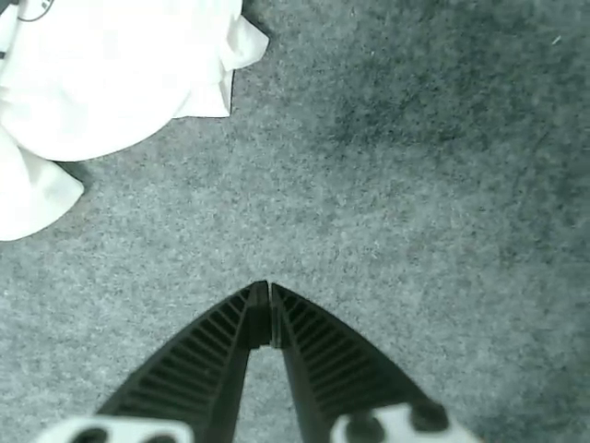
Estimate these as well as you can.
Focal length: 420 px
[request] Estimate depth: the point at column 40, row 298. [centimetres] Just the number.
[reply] 21.1
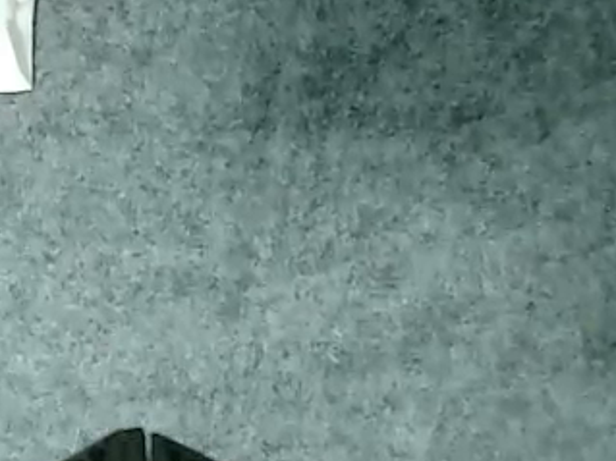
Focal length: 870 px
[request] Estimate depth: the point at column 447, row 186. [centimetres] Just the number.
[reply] 20.0
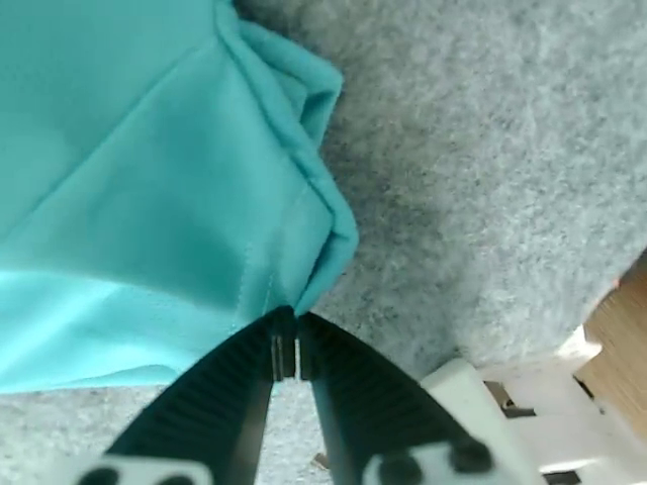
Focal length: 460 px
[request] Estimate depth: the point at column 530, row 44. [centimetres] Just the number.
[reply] 11.9
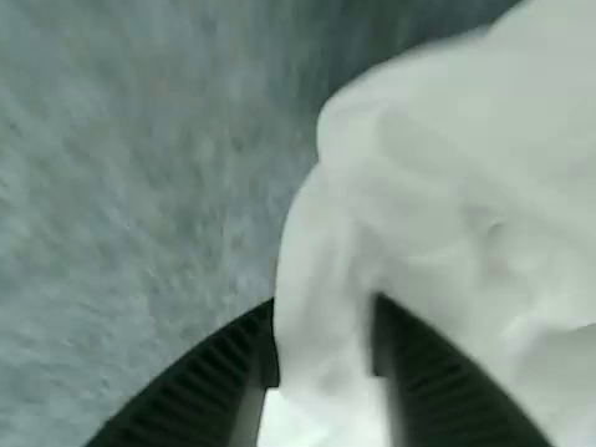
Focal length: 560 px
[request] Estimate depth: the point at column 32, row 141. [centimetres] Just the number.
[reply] 18.3
